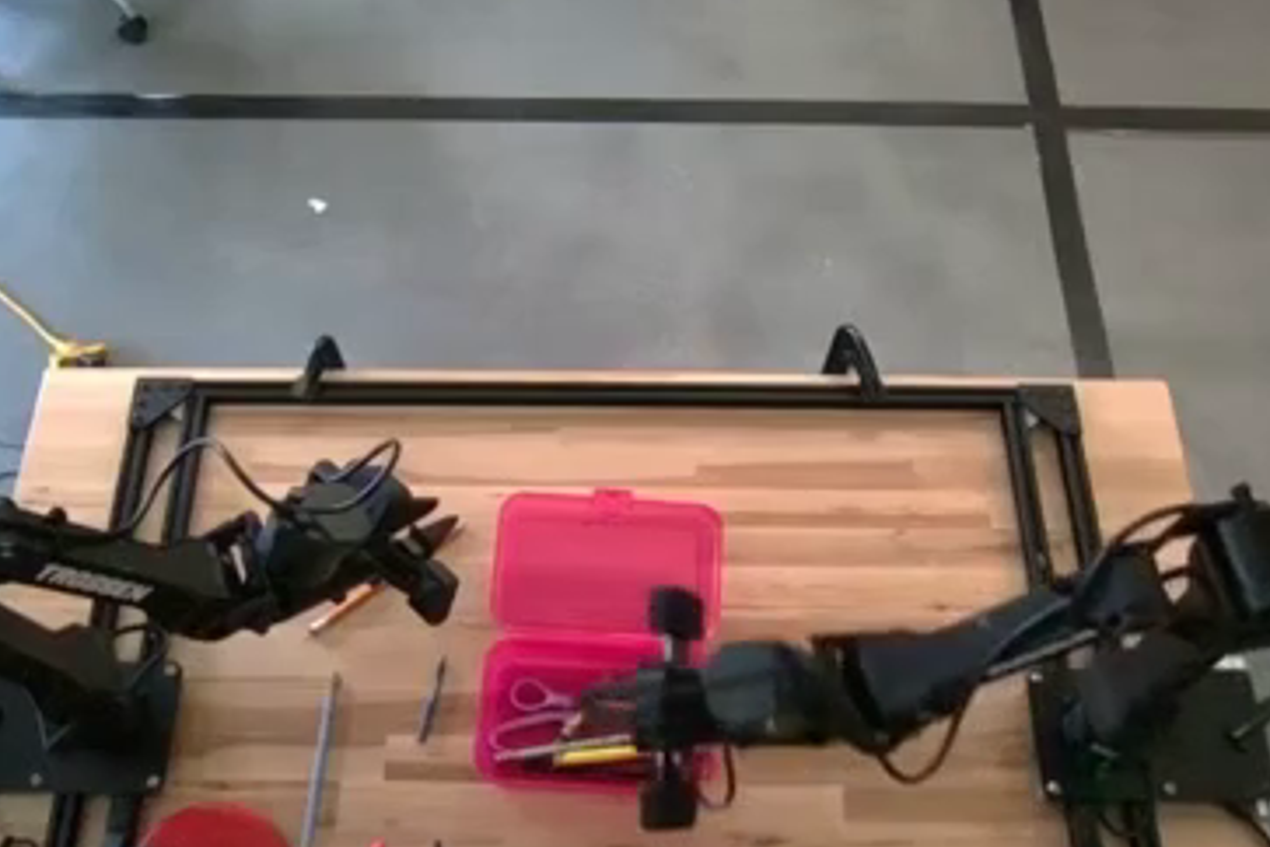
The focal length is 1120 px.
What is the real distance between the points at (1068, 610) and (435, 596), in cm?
49.8
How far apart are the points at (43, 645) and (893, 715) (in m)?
0.64
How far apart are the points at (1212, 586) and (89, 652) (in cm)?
82.9
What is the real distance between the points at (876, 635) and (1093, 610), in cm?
15.9
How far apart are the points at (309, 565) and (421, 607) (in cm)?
12.9
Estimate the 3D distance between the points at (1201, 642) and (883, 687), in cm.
20.0
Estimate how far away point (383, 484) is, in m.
0.93
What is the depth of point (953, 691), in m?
0.77
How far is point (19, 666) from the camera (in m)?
0.85
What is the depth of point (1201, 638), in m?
0.69
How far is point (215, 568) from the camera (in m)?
0.87
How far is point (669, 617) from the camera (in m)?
0.86
